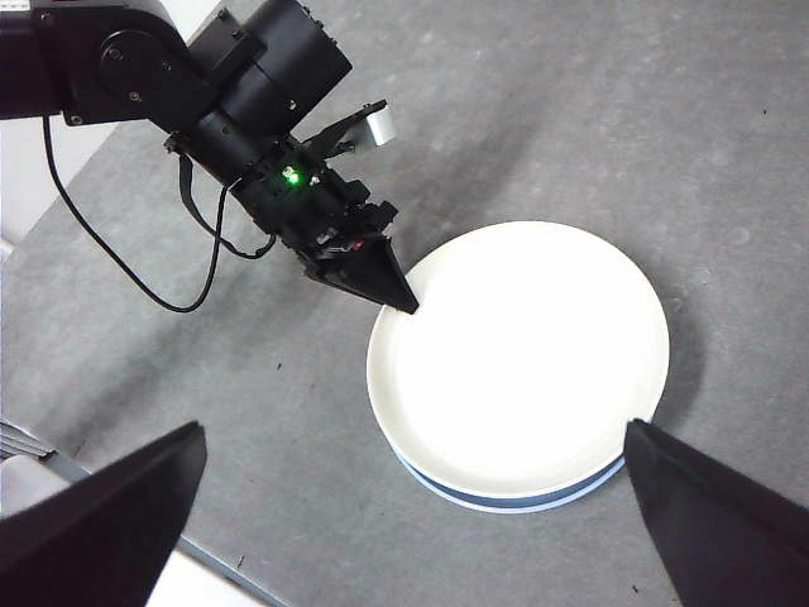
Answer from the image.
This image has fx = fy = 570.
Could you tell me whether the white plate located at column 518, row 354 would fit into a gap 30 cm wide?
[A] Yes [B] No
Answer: A
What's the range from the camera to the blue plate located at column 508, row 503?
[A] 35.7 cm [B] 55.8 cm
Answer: A
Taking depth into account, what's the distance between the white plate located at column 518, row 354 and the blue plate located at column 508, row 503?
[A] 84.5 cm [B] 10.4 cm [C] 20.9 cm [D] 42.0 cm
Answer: B
